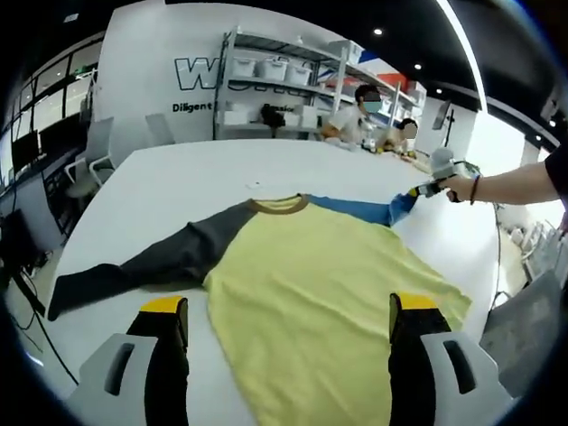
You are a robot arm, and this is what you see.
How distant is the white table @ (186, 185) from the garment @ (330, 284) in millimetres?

The 3D distance between the garment @ (330, 284) and the white table @ (186, 185) comes to 404 mm.

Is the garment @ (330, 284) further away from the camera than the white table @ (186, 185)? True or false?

False.

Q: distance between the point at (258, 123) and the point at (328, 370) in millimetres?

A straight line from the point at (258, 123) to the point at (328, 370) would be 2329 mm long.

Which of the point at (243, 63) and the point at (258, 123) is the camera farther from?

Depth comparison of the point at (243, 63) and the point at (258, 123): the farther is the point at (258, 123).

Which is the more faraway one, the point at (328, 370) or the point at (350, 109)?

Between the point at (328, 370) and the point at (350, 109), the object deeper in the scene is the point at (350, 109).

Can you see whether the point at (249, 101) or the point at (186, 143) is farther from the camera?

Of the point at (249, 101) and the point at (186, 143), the one farther from the camera is the point at (249, 101).

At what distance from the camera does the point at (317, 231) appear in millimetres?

From where the picture was taken, the point at (317, 231) is about 331 mm away.

